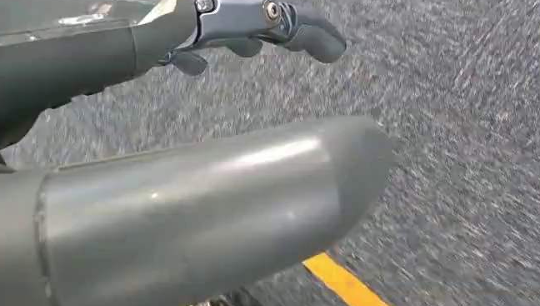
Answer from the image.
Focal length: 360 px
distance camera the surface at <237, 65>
55.5 centimeters
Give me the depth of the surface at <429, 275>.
43.6 centimeters
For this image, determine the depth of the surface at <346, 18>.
51.6 centimeters
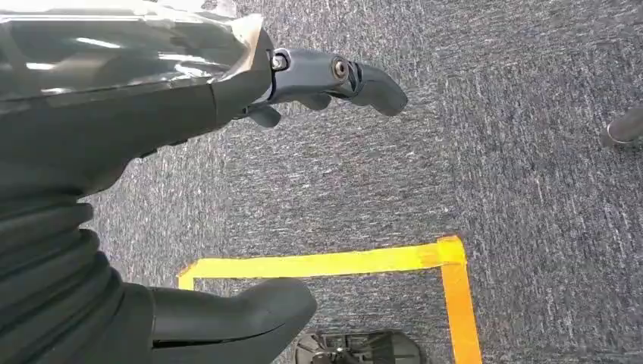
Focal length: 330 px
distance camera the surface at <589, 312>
39.7 centimeters
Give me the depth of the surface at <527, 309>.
41.7 centimeters
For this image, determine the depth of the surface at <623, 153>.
42.2 centimeters
